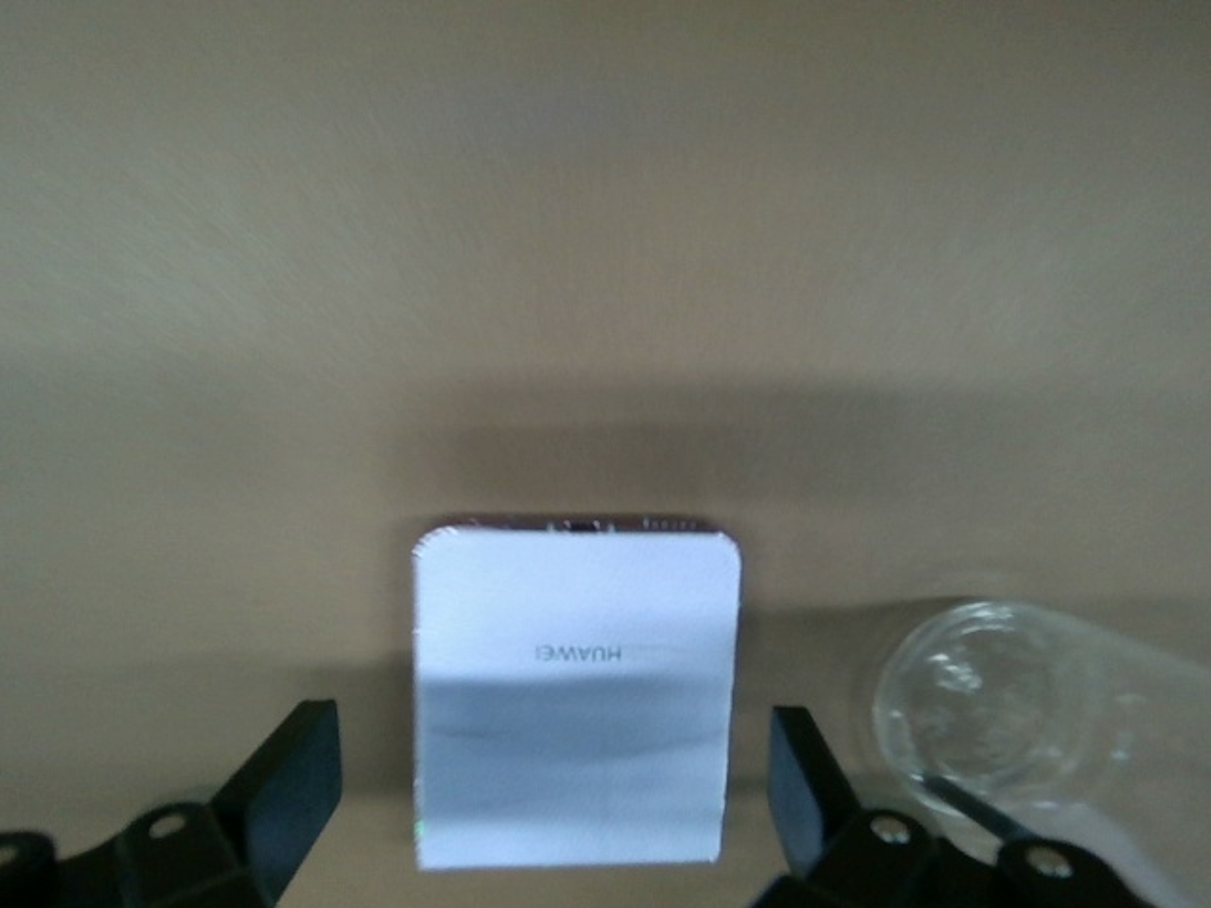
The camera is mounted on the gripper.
the phone, width
In cm, please. -> 7.8
camera to the phone distance pls
In cm, please. -> 18.0
